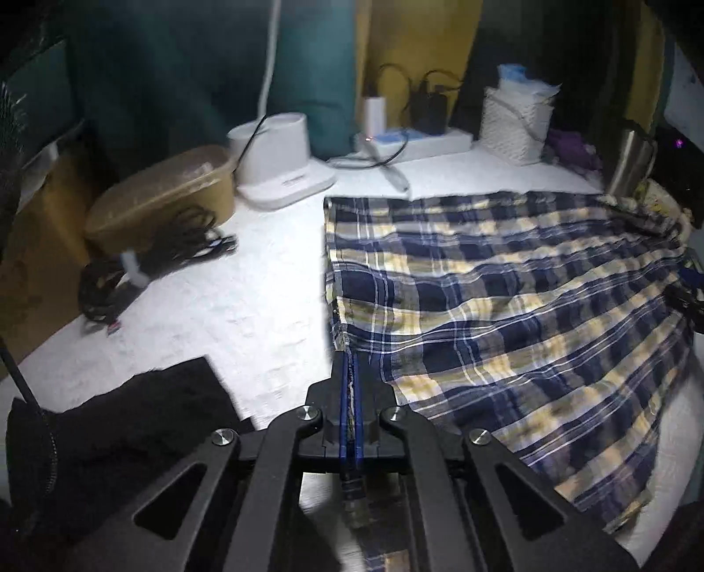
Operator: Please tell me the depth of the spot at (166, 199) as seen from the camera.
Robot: about 17.5 centimeters
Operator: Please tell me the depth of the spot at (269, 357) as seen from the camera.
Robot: about 14.6 centimeters
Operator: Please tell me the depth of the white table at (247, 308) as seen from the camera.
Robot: about 16.8 centimeters
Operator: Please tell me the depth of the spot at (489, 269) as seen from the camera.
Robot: about 17.5 centimeters
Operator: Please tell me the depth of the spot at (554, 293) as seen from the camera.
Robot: about 15.9 centimeters
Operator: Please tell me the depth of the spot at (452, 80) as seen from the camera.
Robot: about 29.3 centimeters
